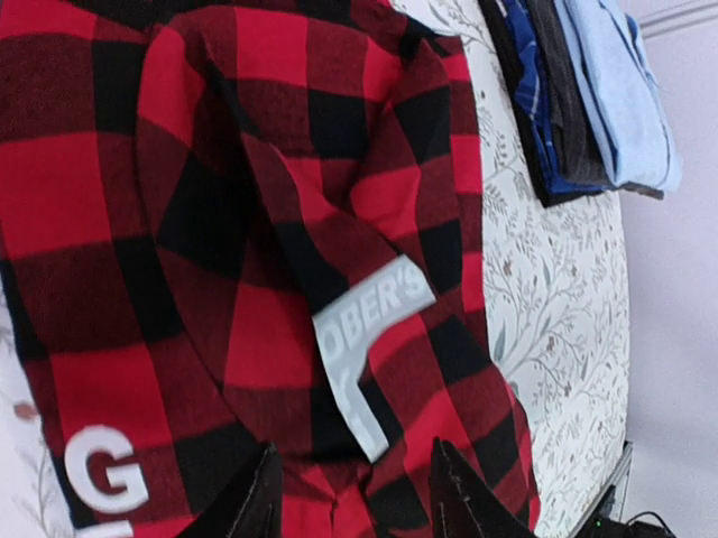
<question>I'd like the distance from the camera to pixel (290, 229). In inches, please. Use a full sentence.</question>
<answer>Relative to the camera, pixel (290, 229) sits at a depth of 5.5 inches.</answer>
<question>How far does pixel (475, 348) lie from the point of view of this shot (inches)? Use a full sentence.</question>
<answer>Looking through the camera, pixel (475, 348) is about 7.6 inches away.</answer>
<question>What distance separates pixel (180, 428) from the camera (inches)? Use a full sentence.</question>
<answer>The z-distance from the camera to pixel (180, 428) is 4.7 inches.</answer>
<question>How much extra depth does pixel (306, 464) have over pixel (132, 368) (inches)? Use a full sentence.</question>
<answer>In this image, pixel (306, 464) is behind pixel (132, 368) by roughly 0.9 inches.</answer>
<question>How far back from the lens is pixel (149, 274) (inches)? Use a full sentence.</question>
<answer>From the viewpoint of this photo, pixel (149, 274) is 4.7 inches away.</answer>
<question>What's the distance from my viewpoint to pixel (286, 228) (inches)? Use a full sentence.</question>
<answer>The z-distance from the camera to pixel (286, 228) is 5.5 inches.</answer>
